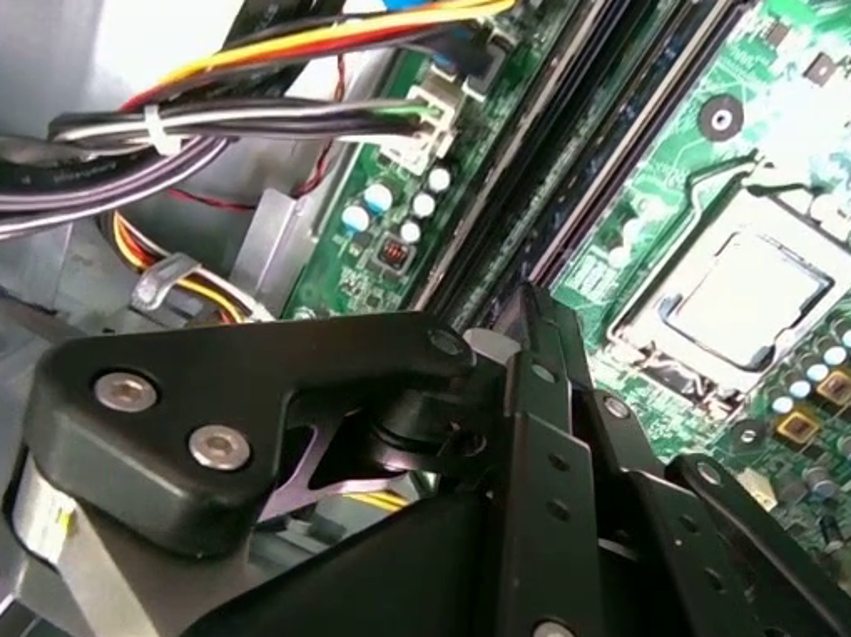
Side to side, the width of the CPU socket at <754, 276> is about seven centimetres.
